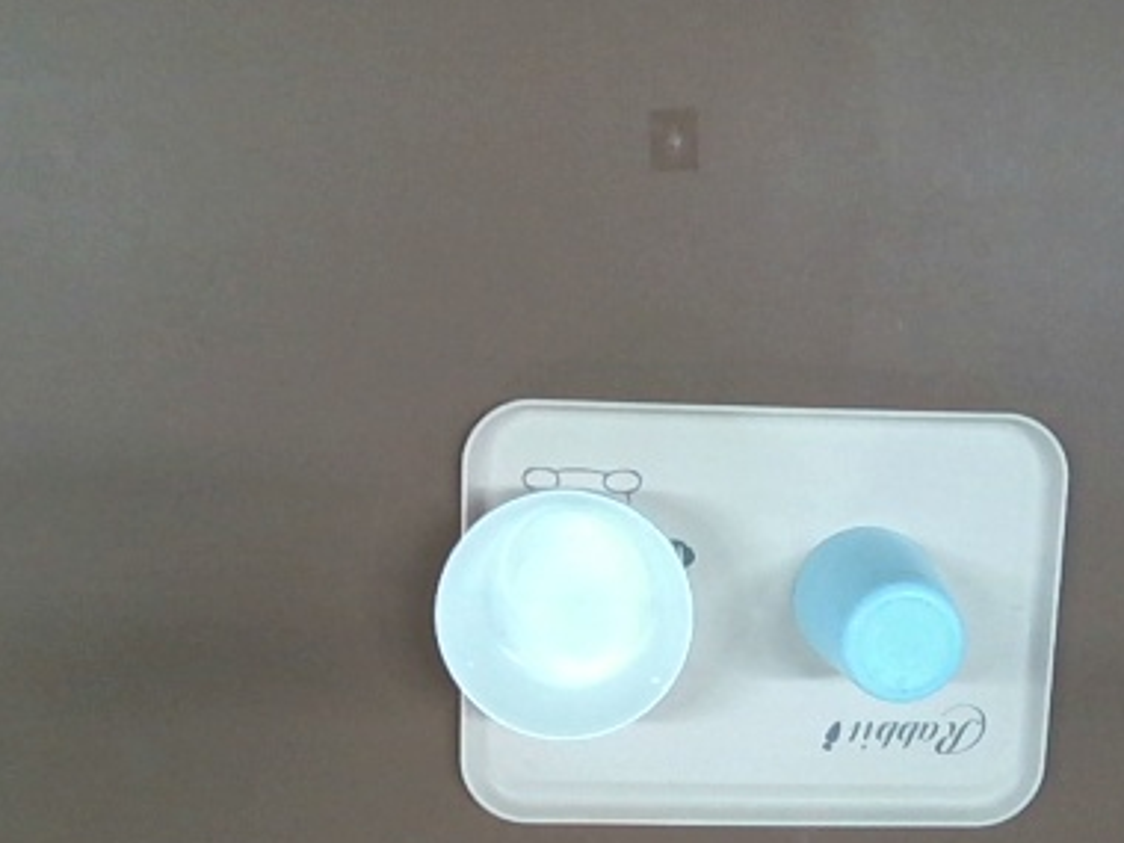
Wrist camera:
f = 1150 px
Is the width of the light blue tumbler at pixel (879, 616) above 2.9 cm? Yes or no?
Yes

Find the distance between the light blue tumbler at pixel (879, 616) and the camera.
Approx. 20.1 in

